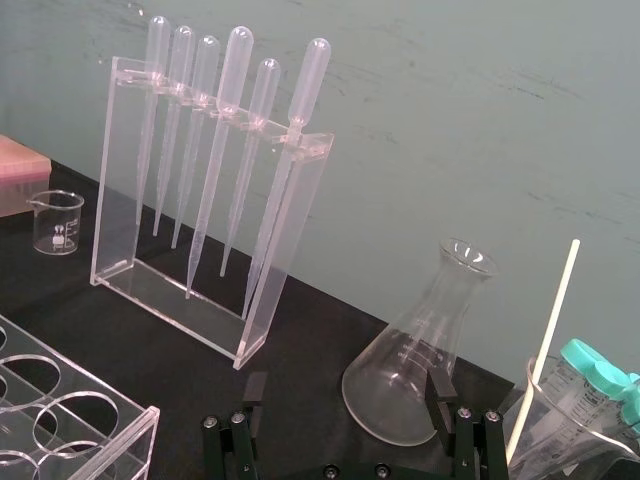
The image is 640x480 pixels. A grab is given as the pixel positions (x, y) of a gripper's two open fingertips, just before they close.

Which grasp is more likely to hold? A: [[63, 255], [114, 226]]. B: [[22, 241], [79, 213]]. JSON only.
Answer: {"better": "B", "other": "slips"}

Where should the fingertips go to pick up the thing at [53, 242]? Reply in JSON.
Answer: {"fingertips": [[14, 226], [94, 229]]}

